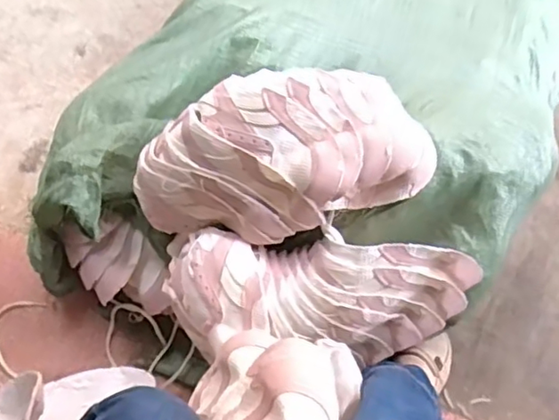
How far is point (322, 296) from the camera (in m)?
0.701
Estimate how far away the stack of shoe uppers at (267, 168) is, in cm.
76.4
